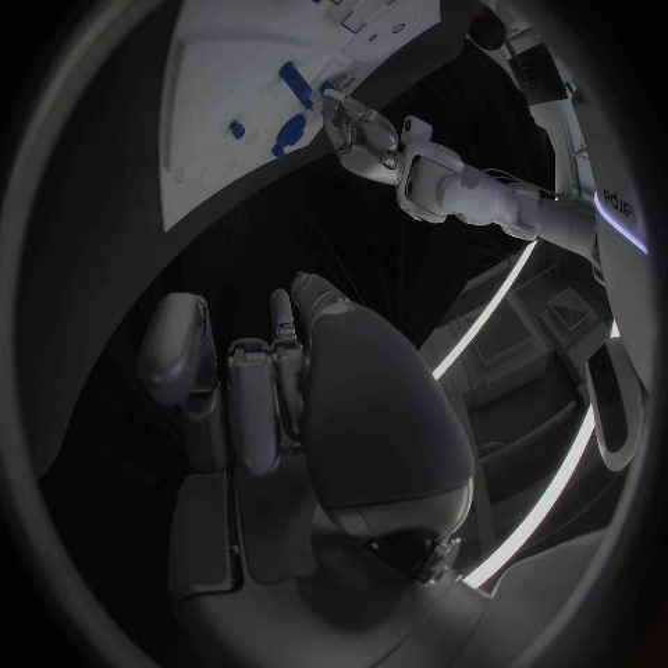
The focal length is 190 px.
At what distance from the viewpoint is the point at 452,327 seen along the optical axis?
7.072 feet

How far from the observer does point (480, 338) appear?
1.889 metres

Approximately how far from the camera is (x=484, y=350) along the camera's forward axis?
5.961 feet

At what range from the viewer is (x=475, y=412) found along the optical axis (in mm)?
1671

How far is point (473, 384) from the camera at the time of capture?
1765 mm

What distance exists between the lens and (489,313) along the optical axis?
1373mm

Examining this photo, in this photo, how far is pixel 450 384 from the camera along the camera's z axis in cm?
192.7

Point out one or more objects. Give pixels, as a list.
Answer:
- board (221, 85)

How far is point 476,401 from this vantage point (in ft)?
5.573

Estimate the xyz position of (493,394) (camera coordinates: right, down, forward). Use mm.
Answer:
(1871, 560, 1612)
